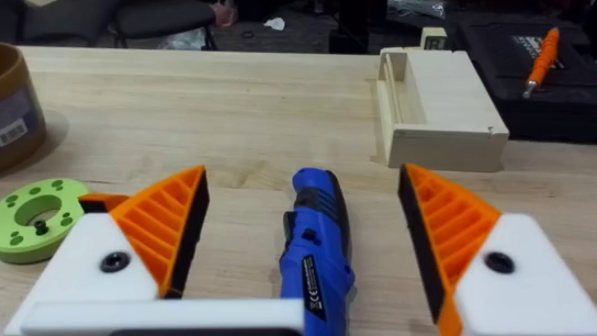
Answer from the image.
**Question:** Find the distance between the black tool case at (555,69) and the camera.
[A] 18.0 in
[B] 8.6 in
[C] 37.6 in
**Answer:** A

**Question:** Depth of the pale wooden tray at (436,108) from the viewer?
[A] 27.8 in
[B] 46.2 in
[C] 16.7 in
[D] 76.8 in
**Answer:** C

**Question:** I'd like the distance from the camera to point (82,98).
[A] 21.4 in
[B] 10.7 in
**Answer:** A

